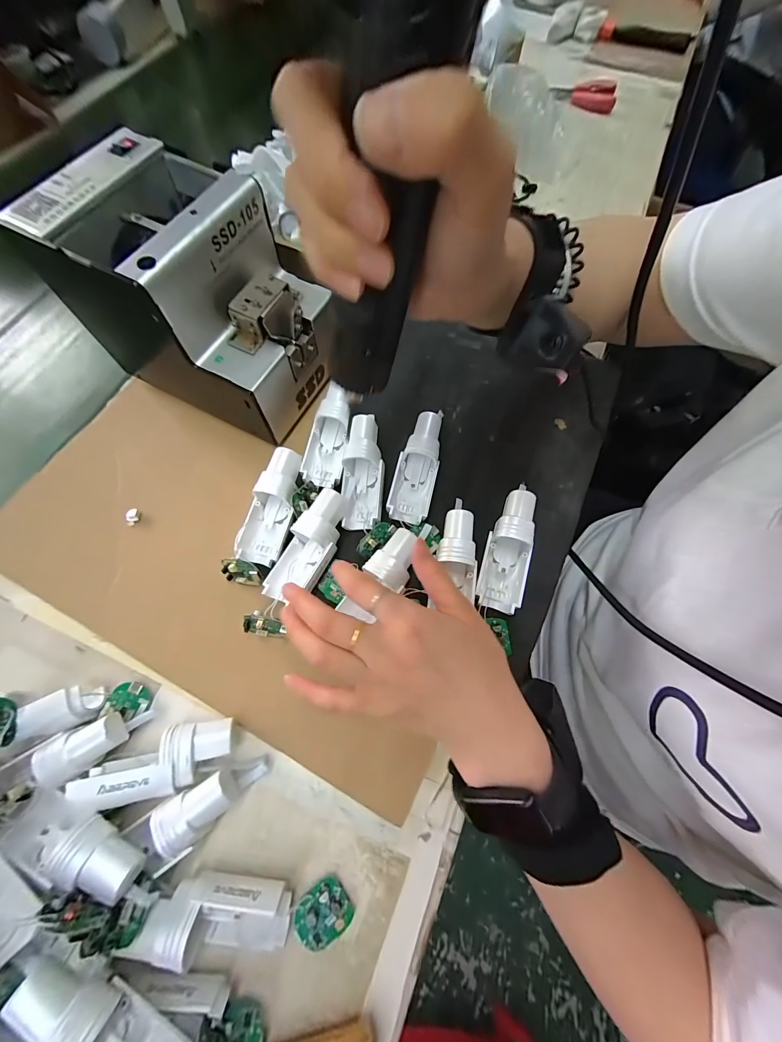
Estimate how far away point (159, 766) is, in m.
0.229
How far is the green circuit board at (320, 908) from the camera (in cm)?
23.2
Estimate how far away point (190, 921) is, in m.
0.202
